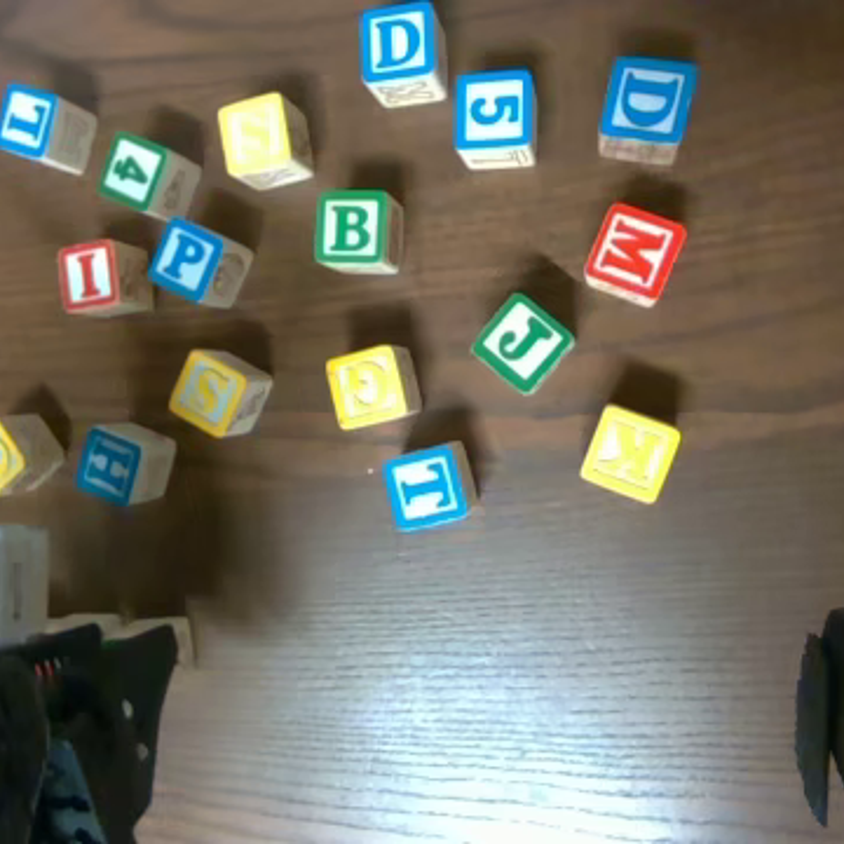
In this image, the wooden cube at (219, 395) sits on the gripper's left.
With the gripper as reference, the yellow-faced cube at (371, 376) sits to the left.
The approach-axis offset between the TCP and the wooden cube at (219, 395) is twenty-four centimetres.
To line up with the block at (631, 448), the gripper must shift right.
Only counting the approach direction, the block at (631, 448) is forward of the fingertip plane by nineteen centimetres.
